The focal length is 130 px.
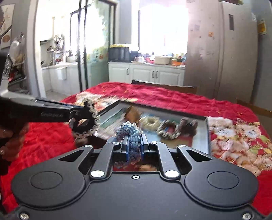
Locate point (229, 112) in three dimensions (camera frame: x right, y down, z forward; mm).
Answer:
(414, 27, 442)

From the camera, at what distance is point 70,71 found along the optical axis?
2.48m

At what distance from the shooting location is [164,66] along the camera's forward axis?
1.78 m

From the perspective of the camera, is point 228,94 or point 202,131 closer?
point 202,131

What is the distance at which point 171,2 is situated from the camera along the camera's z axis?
1.62 metres

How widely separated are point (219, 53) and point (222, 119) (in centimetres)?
109.9

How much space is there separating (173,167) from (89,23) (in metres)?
2.39

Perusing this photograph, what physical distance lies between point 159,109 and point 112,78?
1.99 m

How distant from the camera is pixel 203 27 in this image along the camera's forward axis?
1.03 meters

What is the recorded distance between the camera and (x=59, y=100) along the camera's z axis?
259.6 centimetres

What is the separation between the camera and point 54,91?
3.14 m

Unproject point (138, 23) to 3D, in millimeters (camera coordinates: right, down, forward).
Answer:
(52, -1639, 2110)

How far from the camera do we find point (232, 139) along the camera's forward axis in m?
0.29

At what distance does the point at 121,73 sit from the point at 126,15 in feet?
4.10

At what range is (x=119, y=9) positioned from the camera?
6.599 feet

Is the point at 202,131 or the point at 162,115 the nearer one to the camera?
the point at 202,131

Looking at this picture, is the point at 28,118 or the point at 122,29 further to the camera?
the point at 122,29

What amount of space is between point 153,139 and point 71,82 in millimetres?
2788

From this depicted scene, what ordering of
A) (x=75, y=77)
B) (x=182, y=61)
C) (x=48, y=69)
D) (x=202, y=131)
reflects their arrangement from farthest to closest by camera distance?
1. (x=48, y=69)
2. (x=75, y=77)
3. (x=182, y=61)
4. (x=202, y=131)

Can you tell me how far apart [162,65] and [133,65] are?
0.47 m

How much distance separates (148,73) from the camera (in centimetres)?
191.7

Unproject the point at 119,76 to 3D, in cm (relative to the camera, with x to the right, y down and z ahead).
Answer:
(-27.7, -52.6, 218.2)

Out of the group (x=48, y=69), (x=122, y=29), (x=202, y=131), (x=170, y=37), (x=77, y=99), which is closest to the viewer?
(x=202, y=131)
